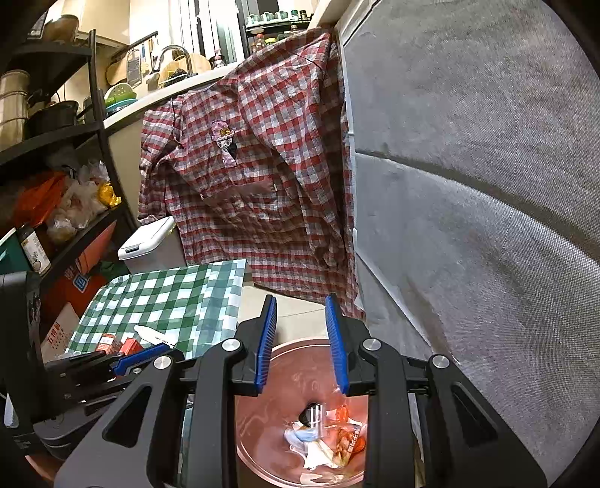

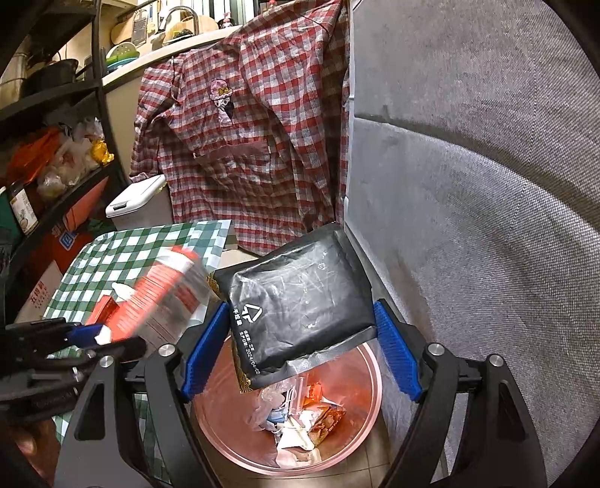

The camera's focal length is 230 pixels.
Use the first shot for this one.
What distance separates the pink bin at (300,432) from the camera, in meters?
Somewhere near 0.354 m.
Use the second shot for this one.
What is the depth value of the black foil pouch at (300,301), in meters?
That's 0.113 m.
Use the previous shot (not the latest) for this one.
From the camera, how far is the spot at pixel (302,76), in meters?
Somewhere near 0.369 m.
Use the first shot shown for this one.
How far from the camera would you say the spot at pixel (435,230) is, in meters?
Roughly 0.186 m from the viewpoint.
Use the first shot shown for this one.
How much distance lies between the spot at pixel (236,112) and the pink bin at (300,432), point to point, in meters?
Estimated: 0.788 m.
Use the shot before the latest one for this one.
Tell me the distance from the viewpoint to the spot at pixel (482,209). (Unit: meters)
Somewhere near 0.119 m.
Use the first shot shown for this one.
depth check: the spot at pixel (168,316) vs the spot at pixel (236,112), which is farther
Probably the spot at pixel (236,112).
